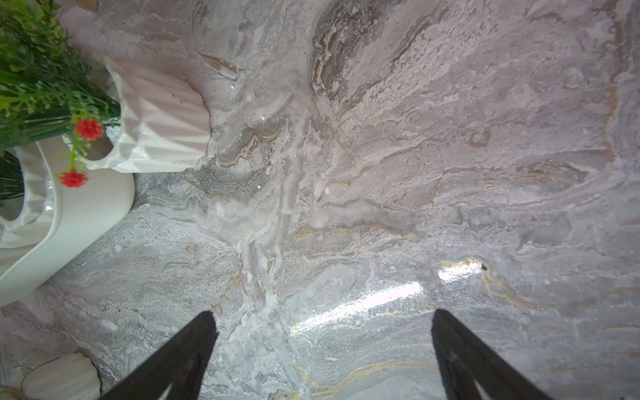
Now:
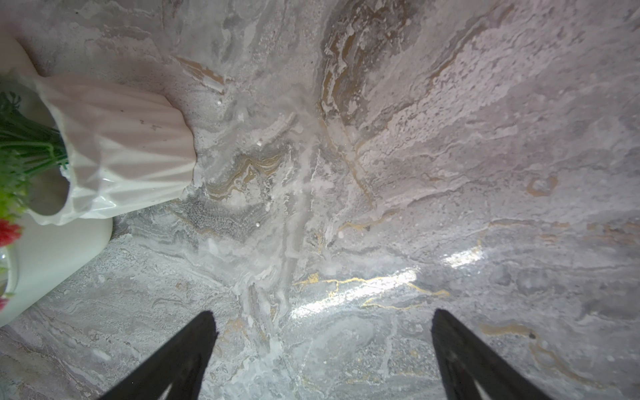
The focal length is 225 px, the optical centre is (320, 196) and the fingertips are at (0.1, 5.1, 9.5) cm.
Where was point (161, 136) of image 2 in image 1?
[186, 109]
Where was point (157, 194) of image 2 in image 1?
[178, 157]
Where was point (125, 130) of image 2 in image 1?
[160, 99]
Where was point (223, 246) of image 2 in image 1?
[229, 208]
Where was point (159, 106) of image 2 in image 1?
[185, 88]
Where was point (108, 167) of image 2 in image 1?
[146, 123]
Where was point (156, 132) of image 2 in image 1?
[182, 105]
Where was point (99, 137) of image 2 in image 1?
[142, 100]
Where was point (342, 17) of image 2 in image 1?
[327, 20]
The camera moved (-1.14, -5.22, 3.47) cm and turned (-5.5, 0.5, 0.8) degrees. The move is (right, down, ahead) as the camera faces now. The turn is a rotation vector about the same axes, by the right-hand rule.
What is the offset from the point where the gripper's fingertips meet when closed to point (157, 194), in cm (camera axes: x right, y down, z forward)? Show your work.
In image 1: (178, 157)
Lens distortion: small
Corrected for the turn = (178, 157) rotated by (5.5, -0.5, -0.8) degrees = (171, 136)
Disparity in y = 136 − 194 = -58 px
Pixels from centre = 136 − 196 = -60 px
Depth = (focal length × move down − pixels from centre × move ahead) ÷ disparity = (225 × (-5.22) − (-60) × 3.47) ÷ (-58) = (-1174.5 − (-208.2)) ÷ (-58) = -966.3 ÷ (-58) = 16.7 cm
Right of the camera = (x − centre x) × depth ÷ focal length = (157 − 320) × 16.7 ÷ 225 = -12.1 cm
Down from the camera = (y − centre y) × depth ÷ focal length = (194 − 196) × 16.7 ÷ 225 = -0.1 cm
Offset = (right, down, depth) − fingertips = (-12.1, -0.1, 16.7) − (0.1, 5.1, 9.5) = (-12.2, -5.2, 7.2) cm
Between the fingers? no
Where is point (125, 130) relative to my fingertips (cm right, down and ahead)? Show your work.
In image 1: (160, 99)
Lens distortion: small, but non-square pixels can throw off triangulation
Estimated depth ≈ 14.2 cm
Right of the camera ≈ -12.3 cm
Down from the camera ≈ -3.9 cm
Offset = (right, down, depth) − fingertips = (-12.3, -3.9, 14.2) − (0.1, 5.1, 9.5) = (-12.4, -9.0, 4.7) cm
Between the fingers? no
